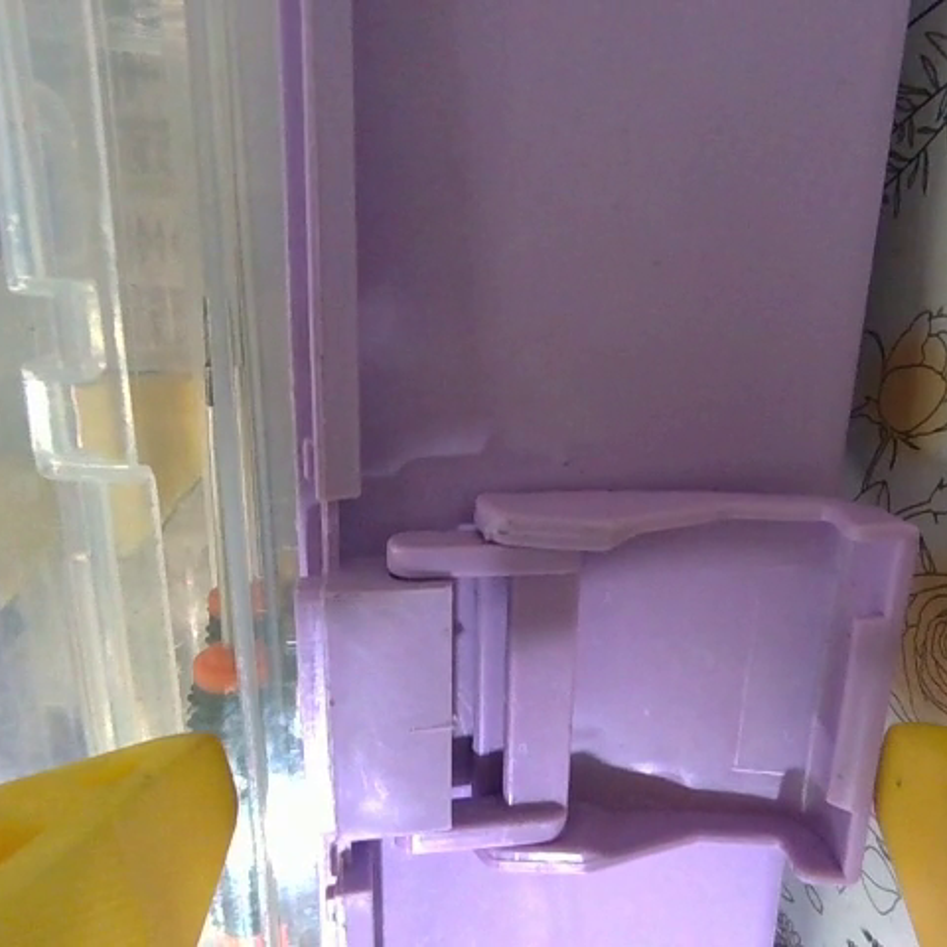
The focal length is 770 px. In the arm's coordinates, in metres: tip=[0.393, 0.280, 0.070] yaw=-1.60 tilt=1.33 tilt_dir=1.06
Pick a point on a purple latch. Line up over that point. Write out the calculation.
Purple latch: pixel (640, 671)
Going straight down, the gripper lands at: (556, 766)
Error right in the image ~ 0.004 m
Error up in the image ~ 0.012 m
Image right, in the arm's axes = (cos(yaw), sin(yaw)) = (cos(-1.60), sin(-1.60)) = (-0.029, -1.000)
Image up, in the arm's axes = (-sin(yaw), cos(yaw)) = (1.000, -0.029)
Move = error right * image right + error up * image up = 0.004 * (-0.029, -1.000) + 0.012 * (1.000, -0.029) = (0.012, -0.004) m
Target = tip + move = (0.393, 0.280) + (0.012, -0.004) = (0.405, 0.276) m
Distance to move = sqrt(0.012**2 + (-0.004)**2) = 0.013 m
Already lined up (within 0.02 m)? 0.013 < 0.02, so yes
